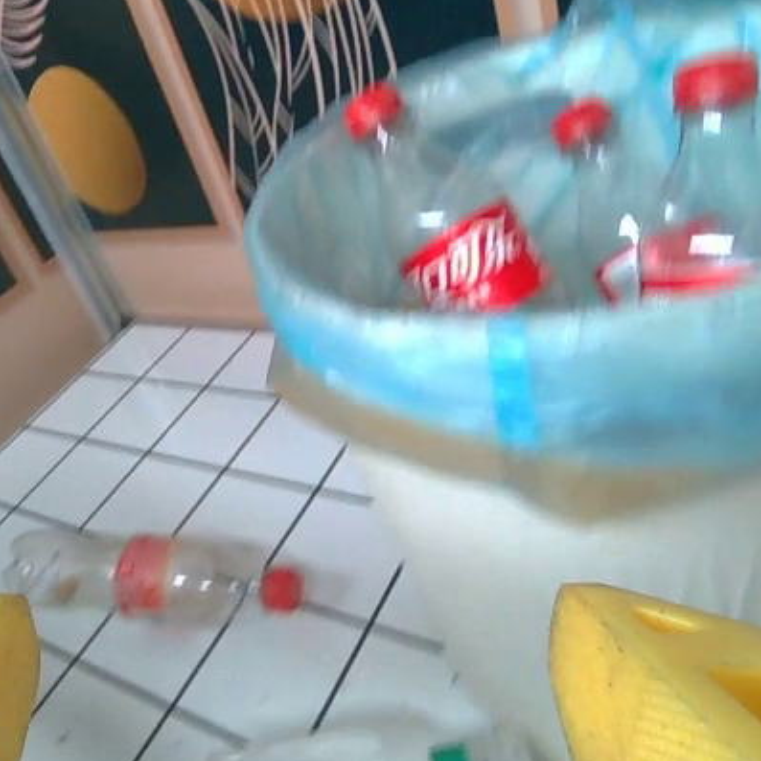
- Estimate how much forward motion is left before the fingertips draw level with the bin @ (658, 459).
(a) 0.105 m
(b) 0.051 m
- (a)
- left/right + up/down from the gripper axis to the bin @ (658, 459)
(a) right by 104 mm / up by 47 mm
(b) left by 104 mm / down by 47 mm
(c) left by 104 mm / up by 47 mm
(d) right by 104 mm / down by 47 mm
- (d)
